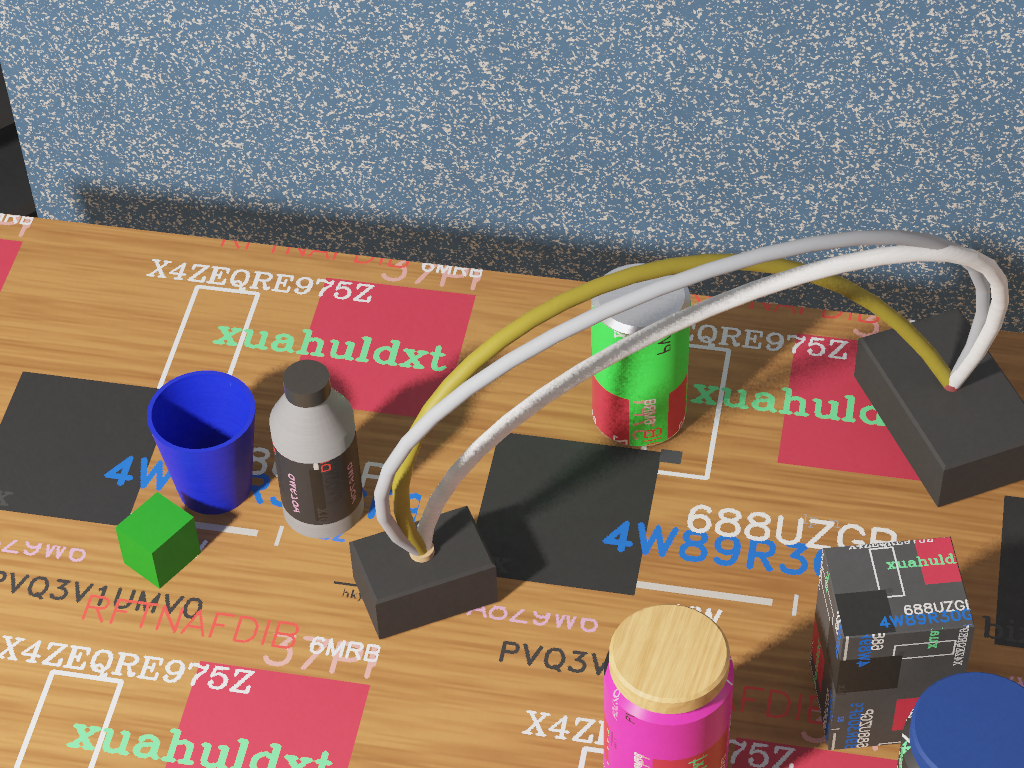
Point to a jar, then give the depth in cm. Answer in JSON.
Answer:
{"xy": [667, 691], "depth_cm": 138.4}

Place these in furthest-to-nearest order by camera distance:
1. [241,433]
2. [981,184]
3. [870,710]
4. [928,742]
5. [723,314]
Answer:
[981,184]
[723,314]
[241,433]
[870,710]
[928,742]

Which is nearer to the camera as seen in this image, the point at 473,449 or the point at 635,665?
the point at 635,665

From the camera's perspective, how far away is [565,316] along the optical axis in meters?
1.76

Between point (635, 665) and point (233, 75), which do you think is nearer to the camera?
point (635, 665)

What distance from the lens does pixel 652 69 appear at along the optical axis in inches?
77.84

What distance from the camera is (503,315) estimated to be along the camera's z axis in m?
1.77

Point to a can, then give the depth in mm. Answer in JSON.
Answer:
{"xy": [645, 377], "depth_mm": 1621}

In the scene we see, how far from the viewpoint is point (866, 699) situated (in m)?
1.47

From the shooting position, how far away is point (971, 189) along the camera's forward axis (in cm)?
201.0

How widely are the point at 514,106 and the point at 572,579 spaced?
0.56 meters

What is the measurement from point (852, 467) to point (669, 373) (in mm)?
148

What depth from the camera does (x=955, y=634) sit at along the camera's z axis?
1.43 m

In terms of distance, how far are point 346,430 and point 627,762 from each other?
0.29 meters

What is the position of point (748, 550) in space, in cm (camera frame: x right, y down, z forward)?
(15.8, 11.1, 161.8)

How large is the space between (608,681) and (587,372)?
0.648 feet

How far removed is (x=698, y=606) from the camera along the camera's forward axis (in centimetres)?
158.9

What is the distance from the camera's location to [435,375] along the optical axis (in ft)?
5.67

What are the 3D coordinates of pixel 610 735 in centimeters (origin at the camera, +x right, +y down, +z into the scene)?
(5.9, 20.9, 144.0)
